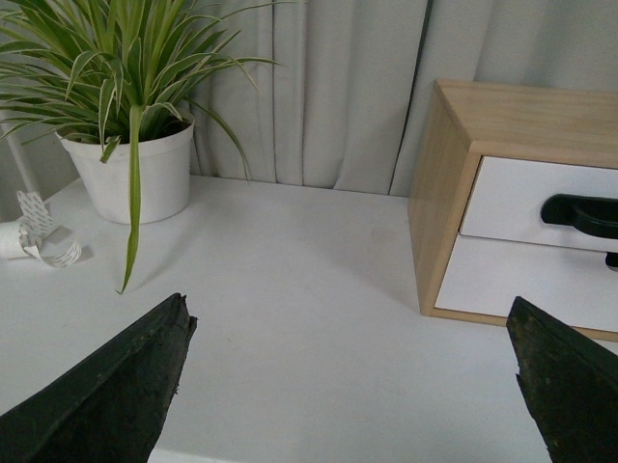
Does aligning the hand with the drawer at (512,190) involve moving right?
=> Yes
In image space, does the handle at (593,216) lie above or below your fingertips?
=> The handle at (593,216) appears above the fingertips in the photo.
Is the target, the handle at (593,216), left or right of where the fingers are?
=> For the handle at (593,216), it's right.
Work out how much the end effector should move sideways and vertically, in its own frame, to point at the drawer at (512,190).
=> Go 6.8 in to the right and 2.6 in down.
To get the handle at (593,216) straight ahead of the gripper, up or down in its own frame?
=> For pointing at the handle at (593,216), the required vertical shift in the gripper's own frame is down.
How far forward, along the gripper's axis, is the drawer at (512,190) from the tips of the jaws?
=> That'd be 9.3 in.
